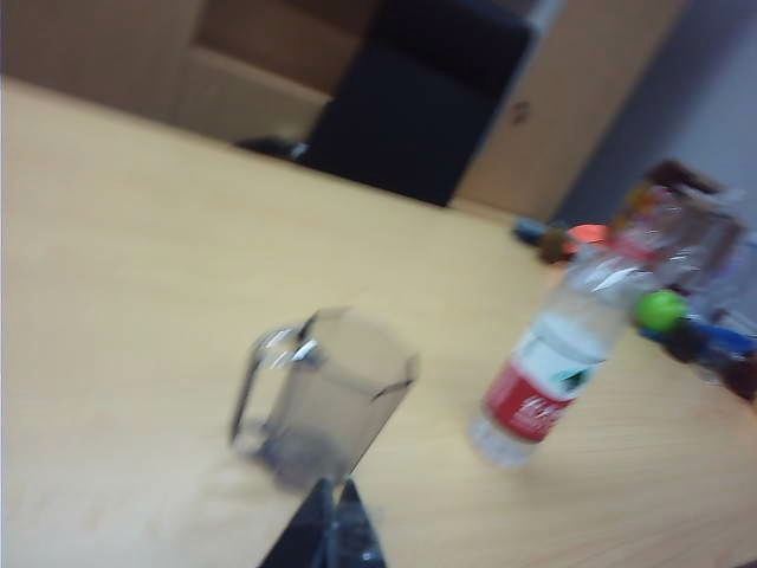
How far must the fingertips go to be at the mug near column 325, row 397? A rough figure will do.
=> Approximately 234 millimetres
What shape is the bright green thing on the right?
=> Round, like a ball
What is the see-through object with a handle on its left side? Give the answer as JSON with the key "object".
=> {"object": "mug"}
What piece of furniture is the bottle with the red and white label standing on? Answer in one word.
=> Table
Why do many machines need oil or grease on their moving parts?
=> It reduces friction, so the parts move smoothly and wear out more slowly.
